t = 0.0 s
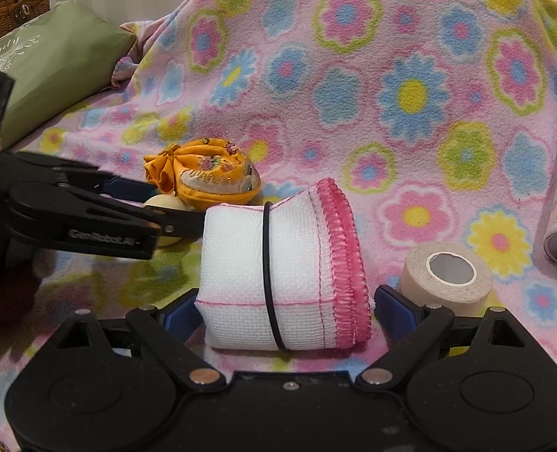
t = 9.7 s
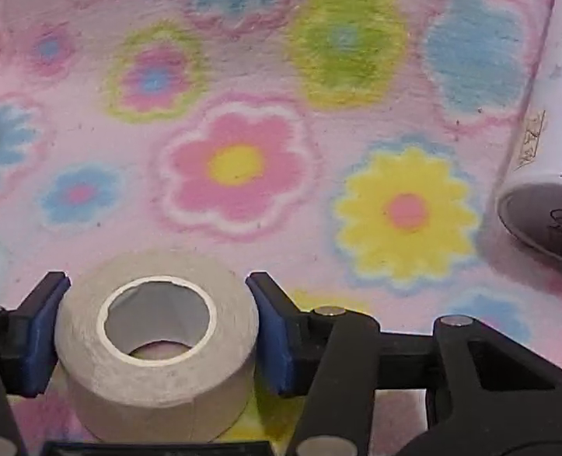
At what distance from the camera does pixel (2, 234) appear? ~0.183 metres
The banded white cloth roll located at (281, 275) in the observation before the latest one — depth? ~0.112 metres
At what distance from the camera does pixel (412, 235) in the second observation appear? ~0.196 metres
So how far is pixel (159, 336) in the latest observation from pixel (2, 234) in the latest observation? ~0.087 metres
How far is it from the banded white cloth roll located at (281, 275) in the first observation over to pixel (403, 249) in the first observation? ~0.100 metres
